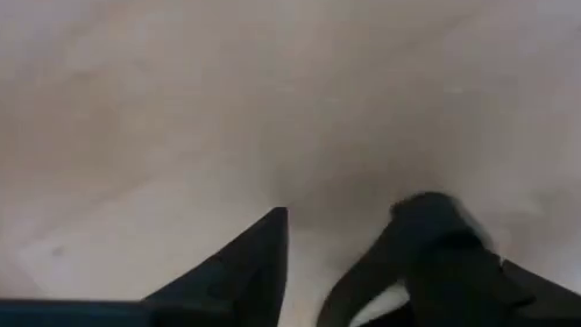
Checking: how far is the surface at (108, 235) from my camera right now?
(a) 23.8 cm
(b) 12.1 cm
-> (b)
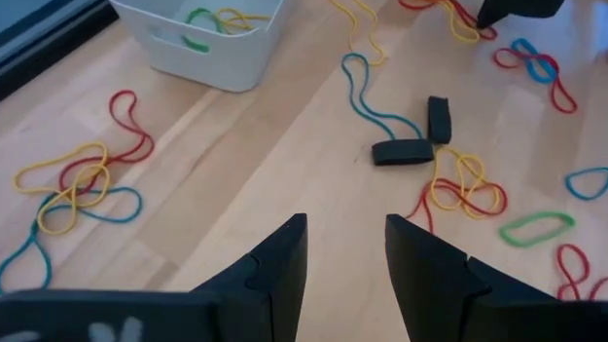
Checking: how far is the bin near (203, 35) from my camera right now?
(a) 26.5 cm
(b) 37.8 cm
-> (a)
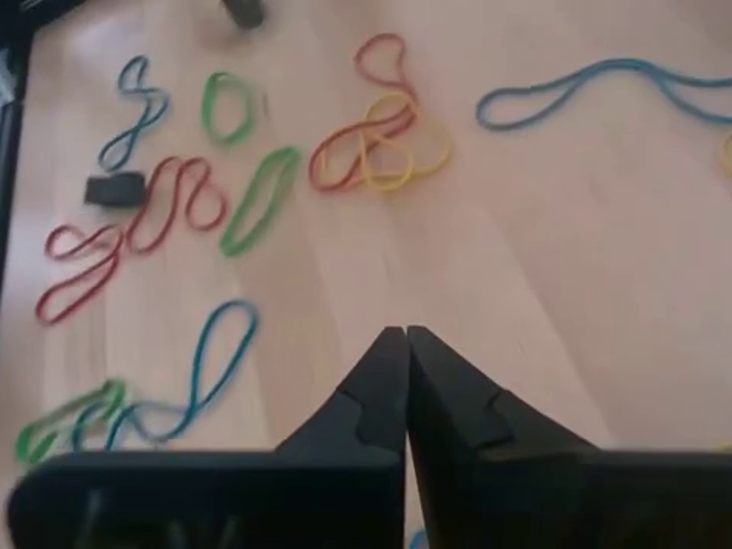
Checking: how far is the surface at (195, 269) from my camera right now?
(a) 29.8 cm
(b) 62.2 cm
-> (a)
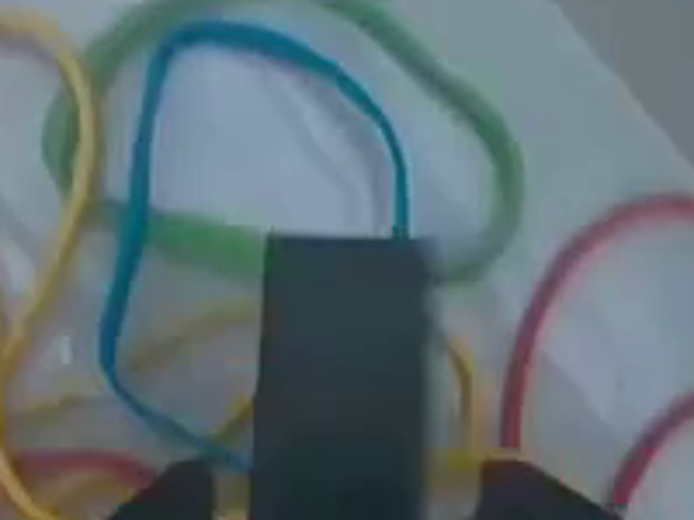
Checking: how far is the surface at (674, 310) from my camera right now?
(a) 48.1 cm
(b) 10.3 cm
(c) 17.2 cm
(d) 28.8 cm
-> (c)
